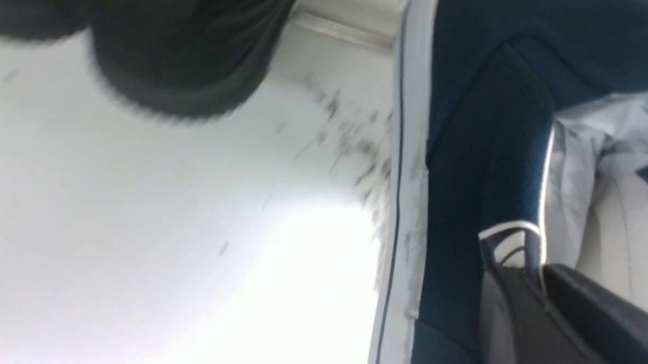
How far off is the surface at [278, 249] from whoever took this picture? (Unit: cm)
31.9cm
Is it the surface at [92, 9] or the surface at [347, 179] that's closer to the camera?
the surface at [92, 9]
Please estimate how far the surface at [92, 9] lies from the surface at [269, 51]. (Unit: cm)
8.0cm
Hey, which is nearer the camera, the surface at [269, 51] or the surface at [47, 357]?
the surface at [269, 51]
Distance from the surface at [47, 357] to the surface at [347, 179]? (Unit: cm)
21.6cm
